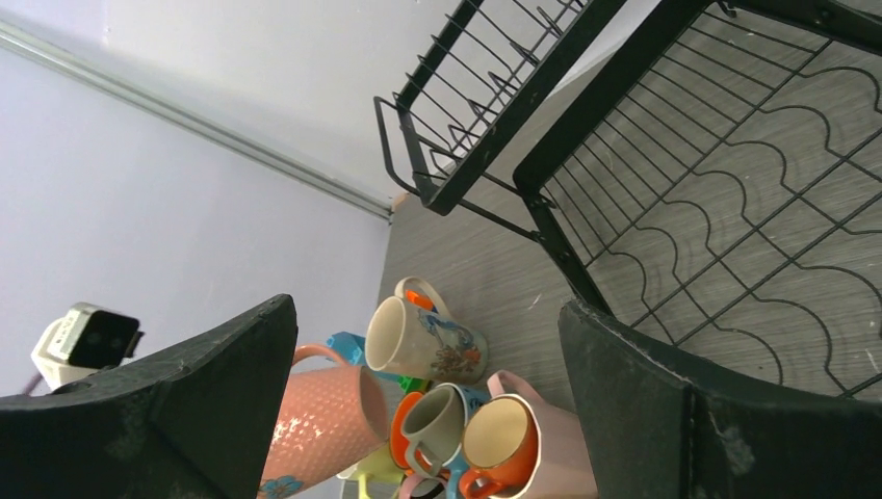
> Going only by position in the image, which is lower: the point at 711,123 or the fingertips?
the fingertips
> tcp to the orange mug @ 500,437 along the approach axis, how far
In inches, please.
1.4 inches
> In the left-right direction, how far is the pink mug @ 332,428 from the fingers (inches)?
left 2.4 inches
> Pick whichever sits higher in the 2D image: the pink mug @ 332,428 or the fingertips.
the fingertips
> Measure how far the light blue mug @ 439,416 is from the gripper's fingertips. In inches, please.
12.2 inches
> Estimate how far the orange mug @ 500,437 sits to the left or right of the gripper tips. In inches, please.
right 2.2 inches
